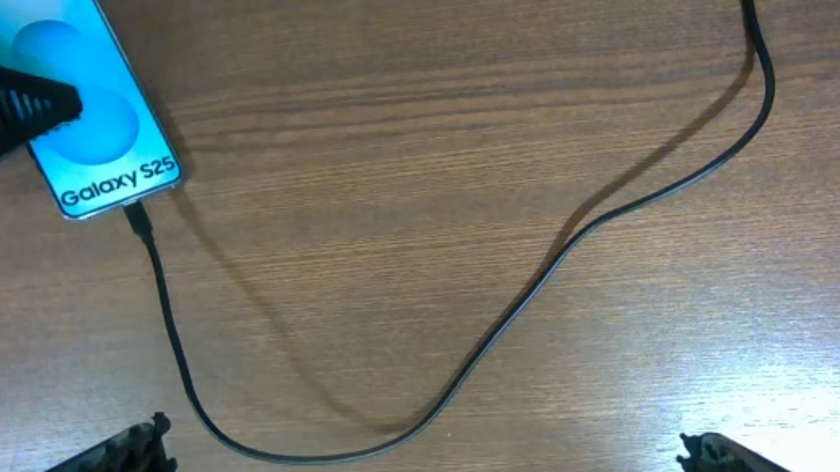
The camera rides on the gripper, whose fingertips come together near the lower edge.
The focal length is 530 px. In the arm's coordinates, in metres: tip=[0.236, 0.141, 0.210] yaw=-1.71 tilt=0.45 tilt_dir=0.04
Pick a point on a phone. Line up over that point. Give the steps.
Phone: pixel (38, 21)
Going straight down, the gripper lands at: (456, 326)
Gap right in the image ≈ -0.245 m
Gap up in the image ≈ 0.180 m
Image right, in the arm's axes = (cos(yaw), sin(yaw)) = (cos(-1.71), sin(-1.71)) = (-0.139, -0.990)
Image up, in the arm's axes = (-sin(yaw), cos(yaw)) = (0.990, -0.139)
Move = gap right · image right + gap up · image up = -0.245 · (-0.139, -0.990) + 0.180 · (0.990, -0.139) = (0.212, 0.218) m
Goal = tip + move = (0.236, 0.141) + (0.212, 0.218) = (0.448, 0.359) m
Length of the move = √(0.212² + 0.218²) = 0.304 m
Lined up before moving (within 0.02 m)? 0.304 ≥ 0.02, so no
